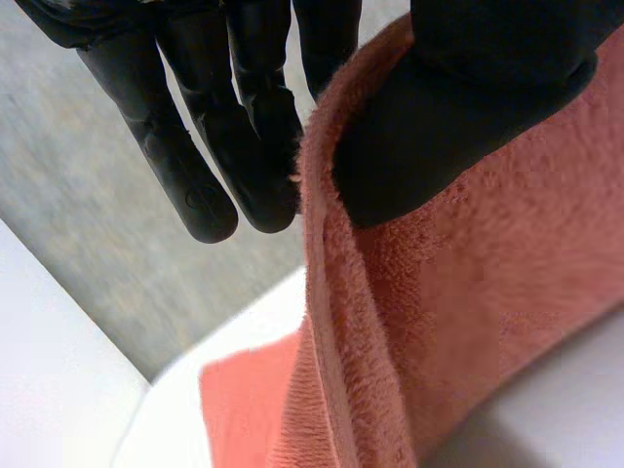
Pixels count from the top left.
[request] If you measured from the camera, would the spot at column 139, row 446 or the spot at column 81, row 115 be closer?
[reply] spot at column 139, row 446
[request] How far does the spot at column 52, row 276 lie from the point of view of this shot, in metres? Roughly is fine. Just the number.
[reply] 0.60
[request] Find the depth of the spot at column 42, row 409. (in metres) Roughly is fine. Just the number.
[reply] 0.41
[request] What's the depth to the spot at column 131, row 200, in metres? Roughly is fine. Just the number.
[reply] 0.61
[request] Measure how far the spot at column 42, row 409 and the spot at column 302, row 72 are from each other. (in metres) Roughly is fine. Just the number.
[reply] 0.58
[request] what is distance of the spot at column 109, row 301 to the camera
(in metres) Roughly is fine. Just the number.
[reply] 0.62
[request] Please give distance of the spot at column 139, row 446 from the spot at column 109, row 301. (in metres) Roughly is fine. Just the number.
[reply] 0.27
